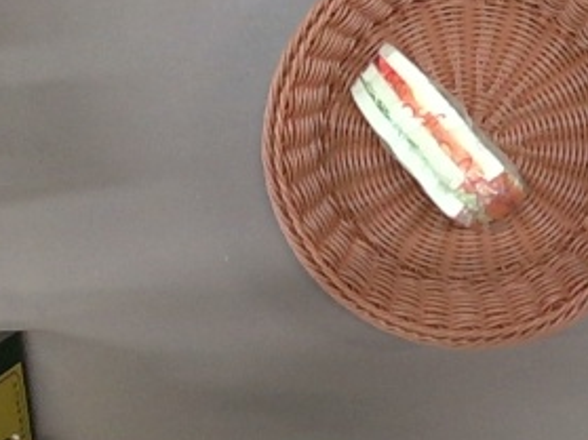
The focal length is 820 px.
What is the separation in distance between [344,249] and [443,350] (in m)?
0.120

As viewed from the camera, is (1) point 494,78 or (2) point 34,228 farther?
(2) point 34,228

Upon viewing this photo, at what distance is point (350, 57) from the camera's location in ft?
1.981

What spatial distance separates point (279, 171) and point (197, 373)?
0.197 m

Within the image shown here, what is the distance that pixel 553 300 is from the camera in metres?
0.584

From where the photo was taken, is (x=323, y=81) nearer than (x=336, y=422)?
Yes

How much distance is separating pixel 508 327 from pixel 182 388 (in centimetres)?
27.2

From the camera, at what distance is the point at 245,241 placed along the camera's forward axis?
0.658 m

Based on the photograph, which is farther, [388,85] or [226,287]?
[226,287]

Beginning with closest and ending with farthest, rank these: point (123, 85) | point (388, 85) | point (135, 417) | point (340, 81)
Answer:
point (388, 85) < point (340, 81) < point (123, 85) < point (135, 417)

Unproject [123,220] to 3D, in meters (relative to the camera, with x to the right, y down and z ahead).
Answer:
(-0.131, 0.000, 0.671)

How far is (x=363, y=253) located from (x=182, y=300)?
15.5 centimetres

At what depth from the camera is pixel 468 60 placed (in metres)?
0.584

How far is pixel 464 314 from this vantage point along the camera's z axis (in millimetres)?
602

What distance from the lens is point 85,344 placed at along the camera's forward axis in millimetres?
694

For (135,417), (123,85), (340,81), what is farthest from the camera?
(135,417)

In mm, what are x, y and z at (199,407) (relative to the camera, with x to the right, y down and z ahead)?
(-74, 153, 689)

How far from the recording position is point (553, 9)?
0.565 m

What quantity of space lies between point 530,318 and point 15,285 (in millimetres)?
408

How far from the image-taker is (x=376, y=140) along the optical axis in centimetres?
61.6

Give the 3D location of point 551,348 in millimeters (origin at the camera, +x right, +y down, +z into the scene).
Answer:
(205, 103, 633)

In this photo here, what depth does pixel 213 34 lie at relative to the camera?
63.4cm

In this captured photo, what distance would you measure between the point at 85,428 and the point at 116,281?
0.424 feet
